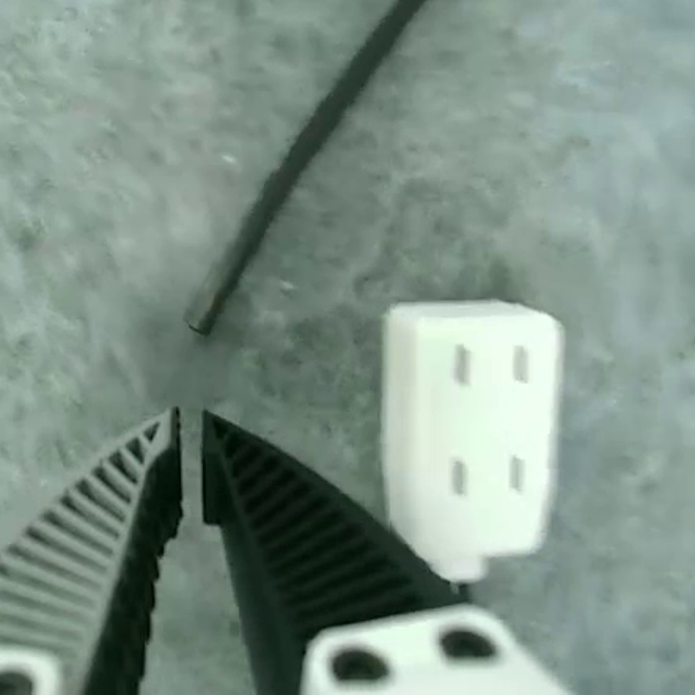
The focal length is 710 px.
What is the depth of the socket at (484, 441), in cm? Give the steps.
Actual size ≈ 3.4 cm
Opposite edges: (380, 438), (556, 444)
Size in the image = √((556 − 380)² + (444 − 438)²) = 176 px
Distance from the camera = focal length × actual size / size in the image = 710 × 3.4 / 176 = 13.7 cm
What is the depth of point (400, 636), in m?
0.074
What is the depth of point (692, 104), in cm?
16.9
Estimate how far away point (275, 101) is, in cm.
15.4
